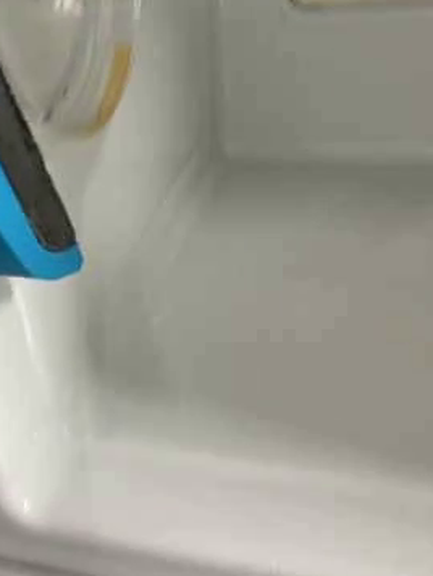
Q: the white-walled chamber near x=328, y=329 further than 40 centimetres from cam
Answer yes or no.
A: No.
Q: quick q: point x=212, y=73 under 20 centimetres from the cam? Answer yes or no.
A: No.
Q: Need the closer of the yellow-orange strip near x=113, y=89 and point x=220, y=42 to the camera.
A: yellow-orange strip near x=113, y=89
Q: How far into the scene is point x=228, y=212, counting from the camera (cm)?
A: 34.3
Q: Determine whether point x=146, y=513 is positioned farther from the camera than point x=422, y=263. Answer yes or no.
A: No.
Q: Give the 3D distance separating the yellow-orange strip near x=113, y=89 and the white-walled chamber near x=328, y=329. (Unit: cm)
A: 11.4
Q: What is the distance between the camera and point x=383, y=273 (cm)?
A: 29.5
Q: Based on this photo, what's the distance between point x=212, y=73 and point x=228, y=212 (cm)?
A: 7.9
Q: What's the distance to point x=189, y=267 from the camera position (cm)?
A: 30.8
